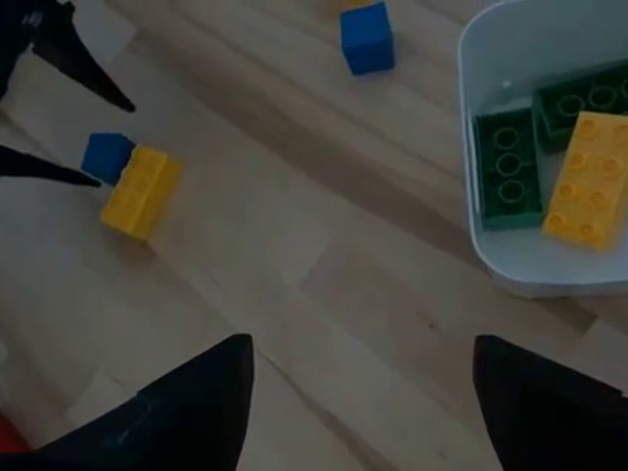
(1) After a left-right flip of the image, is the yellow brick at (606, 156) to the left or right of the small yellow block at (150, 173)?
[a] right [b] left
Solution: b
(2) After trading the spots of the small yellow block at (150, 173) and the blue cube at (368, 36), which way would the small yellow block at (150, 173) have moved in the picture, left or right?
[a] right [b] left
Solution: a
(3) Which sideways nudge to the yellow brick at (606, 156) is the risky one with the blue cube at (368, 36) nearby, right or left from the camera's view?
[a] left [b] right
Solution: a
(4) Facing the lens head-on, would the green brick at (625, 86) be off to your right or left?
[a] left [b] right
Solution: a
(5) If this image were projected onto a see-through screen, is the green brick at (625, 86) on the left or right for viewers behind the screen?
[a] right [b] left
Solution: b
